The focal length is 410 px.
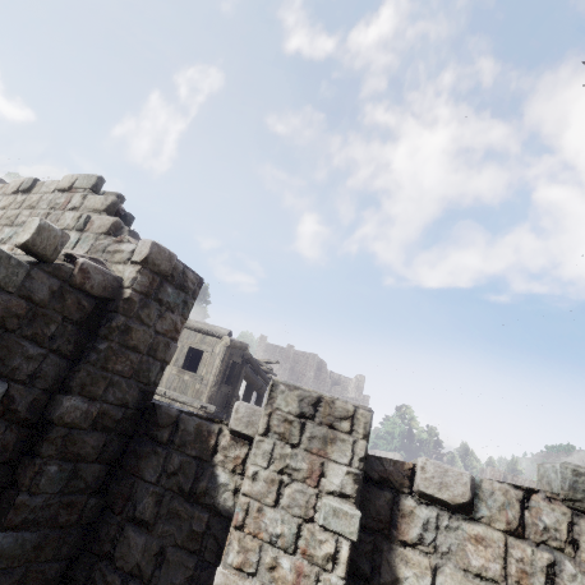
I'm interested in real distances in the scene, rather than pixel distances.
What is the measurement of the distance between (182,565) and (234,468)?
46.2 inches

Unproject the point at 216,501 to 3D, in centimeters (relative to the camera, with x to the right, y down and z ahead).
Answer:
(-97, 256, 529)

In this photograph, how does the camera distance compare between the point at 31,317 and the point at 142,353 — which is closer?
the point at 31,317

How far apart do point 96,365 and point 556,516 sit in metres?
5.45

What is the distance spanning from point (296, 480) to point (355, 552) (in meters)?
0.99

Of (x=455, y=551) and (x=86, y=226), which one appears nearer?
(x=455, y=551)

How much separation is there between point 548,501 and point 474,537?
0.89 m

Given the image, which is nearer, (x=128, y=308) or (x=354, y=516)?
(x=354, y=516)

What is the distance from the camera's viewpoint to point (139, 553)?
5.19 meters

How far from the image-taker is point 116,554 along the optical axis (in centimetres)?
522

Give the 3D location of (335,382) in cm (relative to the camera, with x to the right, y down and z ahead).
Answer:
(779, 1692, 8129)

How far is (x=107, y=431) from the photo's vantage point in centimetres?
539

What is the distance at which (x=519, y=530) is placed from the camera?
479cm

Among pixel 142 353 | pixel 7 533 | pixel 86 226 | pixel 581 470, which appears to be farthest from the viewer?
pixel 86 226

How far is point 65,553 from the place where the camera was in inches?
201

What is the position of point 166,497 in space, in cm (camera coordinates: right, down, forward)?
(-163, 259, 539)

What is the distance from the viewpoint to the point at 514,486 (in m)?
4.95

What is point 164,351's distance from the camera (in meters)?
6.10

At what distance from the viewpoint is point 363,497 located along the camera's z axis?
509 cm

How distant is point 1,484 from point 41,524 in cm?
65

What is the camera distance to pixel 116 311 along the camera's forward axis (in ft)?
17.4

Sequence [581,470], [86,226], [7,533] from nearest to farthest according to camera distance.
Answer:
[7,533], [581,470], [86,226]

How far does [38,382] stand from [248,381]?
14982mm
